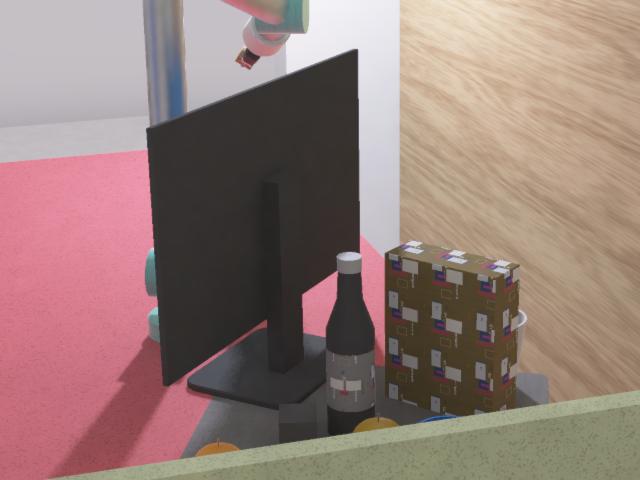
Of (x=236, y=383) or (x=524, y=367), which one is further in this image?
(x=524, y=367)

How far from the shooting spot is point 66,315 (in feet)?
6.496

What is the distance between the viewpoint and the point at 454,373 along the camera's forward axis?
1609 millimetres

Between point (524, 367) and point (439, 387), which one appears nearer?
point (439, 387)

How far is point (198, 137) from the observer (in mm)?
1518

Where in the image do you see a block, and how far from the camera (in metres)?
(297, 422), 1.528 metres

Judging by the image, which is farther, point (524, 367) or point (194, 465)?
point (524, 367)

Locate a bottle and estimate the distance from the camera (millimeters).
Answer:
[349,351], 1536 millimeters

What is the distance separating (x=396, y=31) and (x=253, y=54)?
1.077m

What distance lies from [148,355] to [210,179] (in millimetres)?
382

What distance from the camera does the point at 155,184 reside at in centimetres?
145.4

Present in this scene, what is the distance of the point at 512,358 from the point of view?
5.272 feet

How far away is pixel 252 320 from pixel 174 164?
0.979 feet

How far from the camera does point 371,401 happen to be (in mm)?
1572

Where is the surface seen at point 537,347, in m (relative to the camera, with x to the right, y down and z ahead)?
(0.410, 0.203, 2.420)

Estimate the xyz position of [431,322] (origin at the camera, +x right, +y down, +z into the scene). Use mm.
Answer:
(140, 104, 1610)

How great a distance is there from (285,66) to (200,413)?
63.93 inches

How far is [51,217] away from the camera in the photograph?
2447 mm

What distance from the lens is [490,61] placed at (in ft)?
8.174
